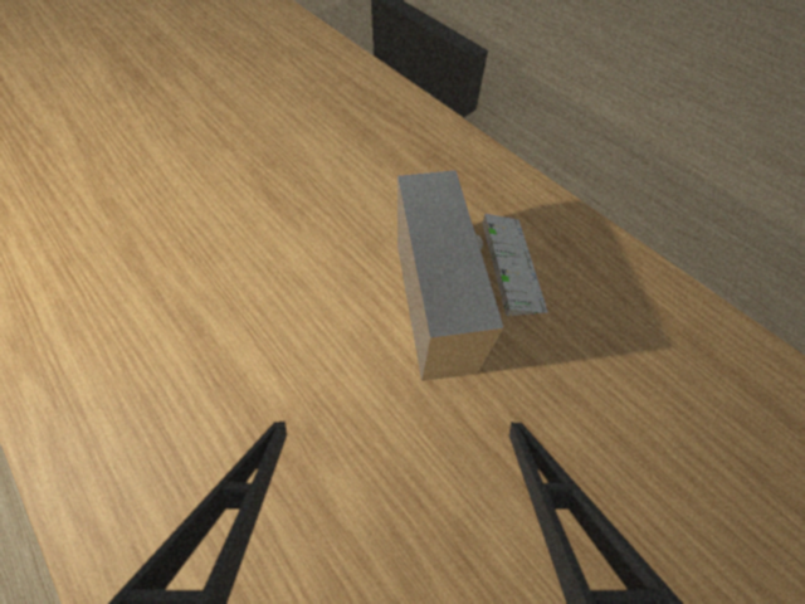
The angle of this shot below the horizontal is 61 degrees.
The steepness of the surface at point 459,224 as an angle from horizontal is 0 degrees.
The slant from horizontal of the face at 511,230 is 20 degrees.
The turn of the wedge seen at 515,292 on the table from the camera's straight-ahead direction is 8 degrees.
